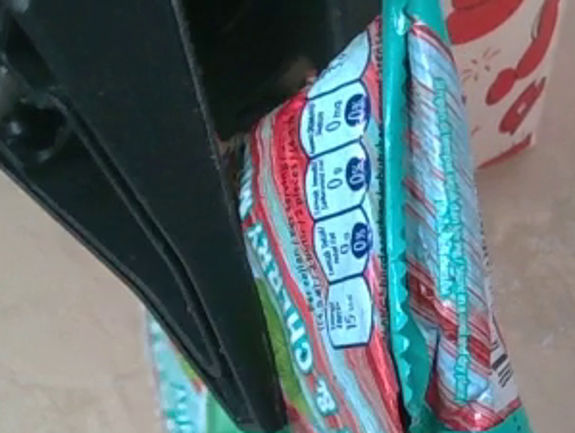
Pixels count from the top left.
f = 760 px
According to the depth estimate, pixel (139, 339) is 0.417 metres from the camera.
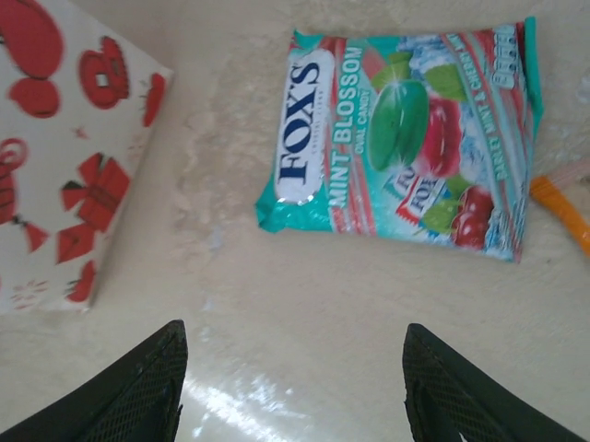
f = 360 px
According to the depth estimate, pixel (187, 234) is 0.271 metres from the camera.
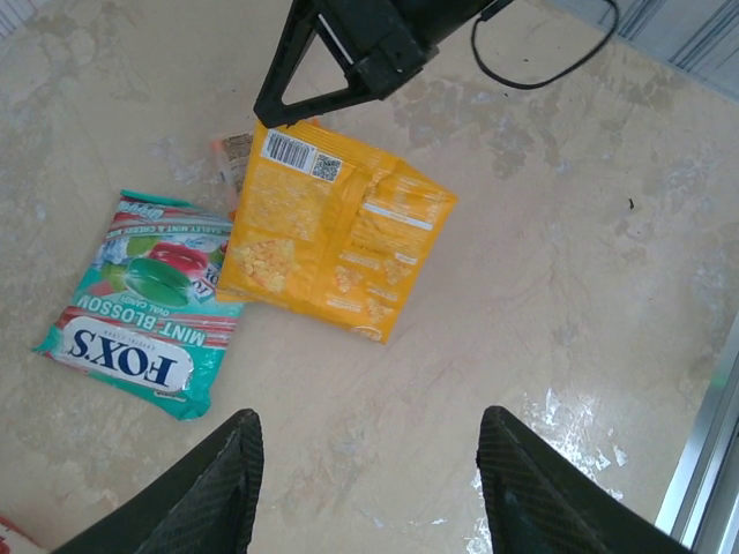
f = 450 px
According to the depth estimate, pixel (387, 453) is 0.339 metres from the camera.
